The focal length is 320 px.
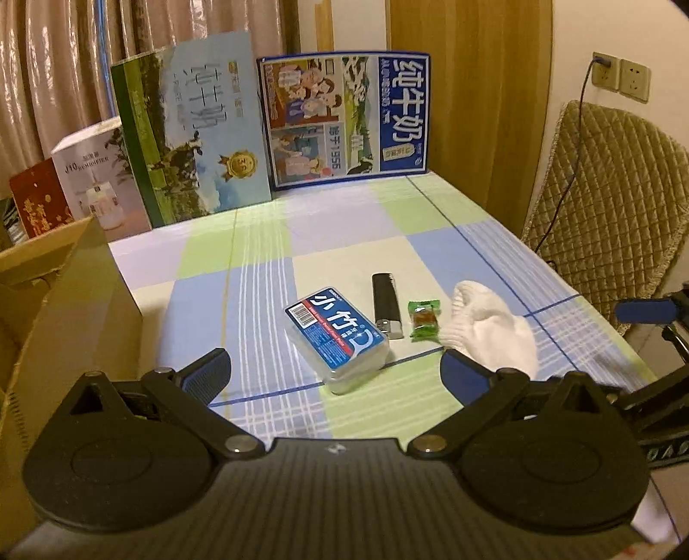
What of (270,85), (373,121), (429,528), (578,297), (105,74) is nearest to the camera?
(429,528)

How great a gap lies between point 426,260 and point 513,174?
2.067ft

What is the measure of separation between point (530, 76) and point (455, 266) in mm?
673

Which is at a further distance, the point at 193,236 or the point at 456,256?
the point at 193,236

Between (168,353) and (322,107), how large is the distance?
0.413m

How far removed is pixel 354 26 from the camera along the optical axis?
600mm

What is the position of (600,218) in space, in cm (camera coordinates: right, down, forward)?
(61.7, -12.9, 55.3)

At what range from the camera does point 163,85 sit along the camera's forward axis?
335 millimetres

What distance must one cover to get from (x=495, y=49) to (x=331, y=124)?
469mm

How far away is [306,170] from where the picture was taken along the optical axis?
520 millimetres

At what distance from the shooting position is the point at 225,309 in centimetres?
31.6

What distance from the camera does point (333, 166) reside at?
1.723ft

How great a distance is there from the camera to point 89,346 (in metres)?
0.175

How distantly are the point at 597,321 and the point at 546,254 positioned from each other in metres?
0.563

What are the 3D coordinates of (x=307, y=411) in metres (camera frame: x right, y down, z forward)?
(-0.022, 0.104, 0.227)

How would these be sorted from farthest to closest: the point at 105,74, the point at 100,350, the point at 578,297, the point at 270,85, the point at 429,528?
the point at 105,74
the point at 270,85
the point at 578,297
the point at 100,350
the point at 429,528

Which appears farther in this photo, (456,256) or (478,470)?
(456,256)

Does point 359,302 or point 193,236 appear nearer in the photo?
point 359,302

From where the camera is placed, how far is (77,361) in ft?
0.502

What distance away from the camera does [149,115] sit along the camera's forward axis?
35.3 centimetres

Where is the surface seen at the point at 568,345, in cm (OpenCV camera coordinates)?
(22.6, 7.0, 24.9)

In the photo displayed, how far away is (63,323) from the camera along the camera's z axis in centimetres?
14.6

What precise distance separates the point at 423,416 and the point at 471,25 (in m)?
0.734
